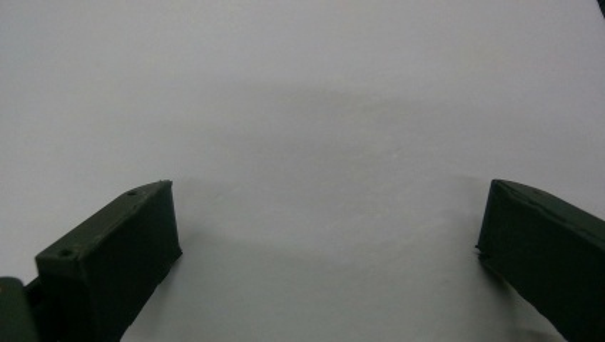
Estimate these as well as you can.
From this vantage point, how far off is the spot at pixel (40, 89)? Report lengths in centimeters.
13.0 centimeters.
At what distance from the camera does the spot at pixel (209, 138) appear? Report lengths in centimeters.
11.7 centimeters.
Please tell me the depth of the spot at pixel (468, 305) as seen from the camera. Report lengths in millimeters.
90 millimeters.
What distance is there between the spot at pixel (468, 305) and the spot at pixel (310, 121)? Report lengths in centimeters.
7.9 centimeters.
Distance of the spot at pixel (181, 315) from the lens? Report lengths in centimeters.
8.8 centimeters.
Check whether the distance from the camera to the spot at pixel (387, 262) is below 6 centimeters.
Nope.
